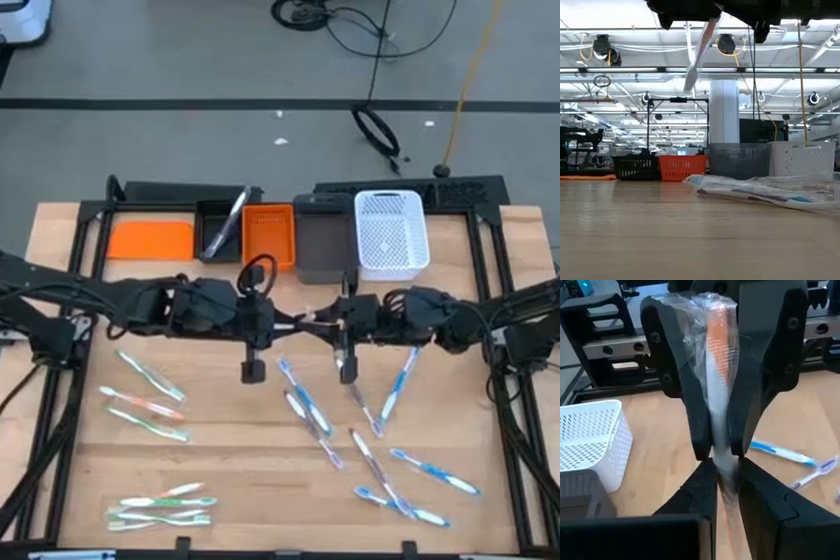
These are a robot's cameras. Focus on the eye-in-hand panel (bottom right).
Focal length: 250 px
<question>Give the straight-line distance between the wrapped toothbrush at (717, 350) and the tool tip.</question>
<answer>0.049 m.</answer>
